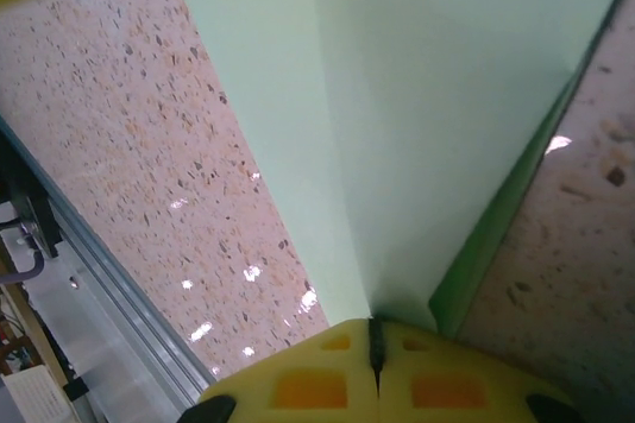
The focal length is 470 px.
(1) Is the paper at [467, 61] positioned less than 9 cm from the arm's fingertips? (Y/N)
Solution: Y
